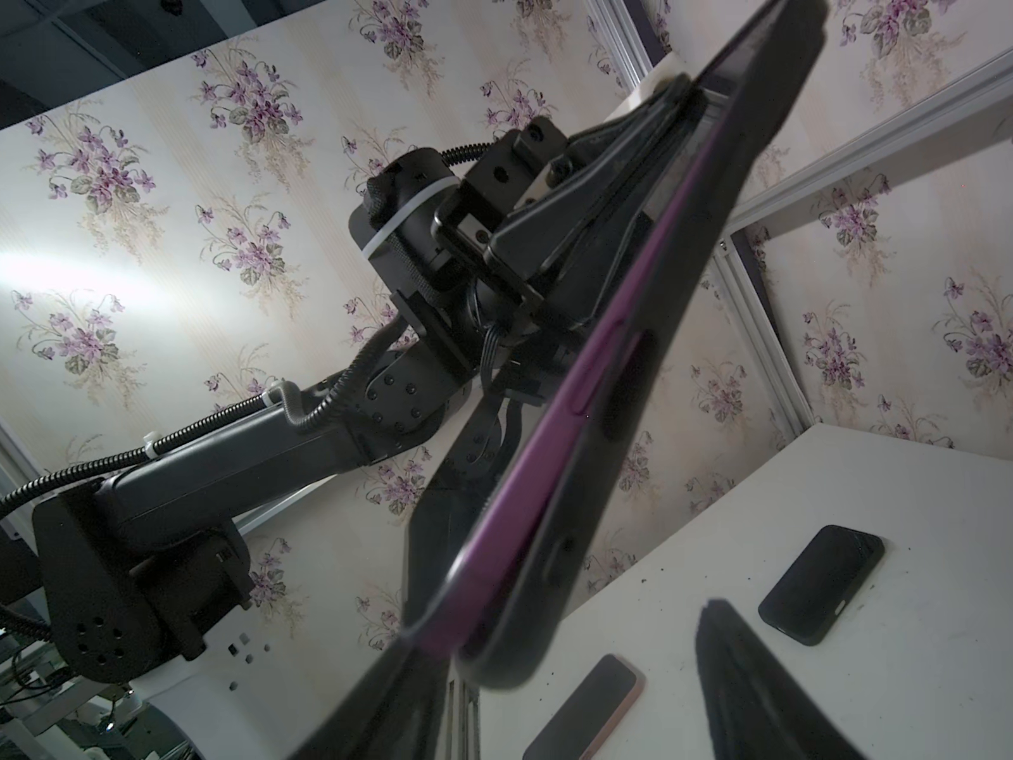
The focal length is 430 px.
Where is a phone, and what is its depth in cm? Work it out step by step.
Pixel: (826, 574)
Edges: (783, 633), (856, 530)
Apparent span = √((856 − 783)² + (633 − 530)²) = 126 px
Physical span ≈ 15.1 cm
Distance from the camera = focal length × physical span / apparent span = 430 × 15.1 / 126 = 51.5 cm
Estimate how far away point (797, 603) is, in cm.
47.3
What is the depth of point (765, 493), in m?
0.680
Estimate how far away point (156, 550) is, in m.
0.289
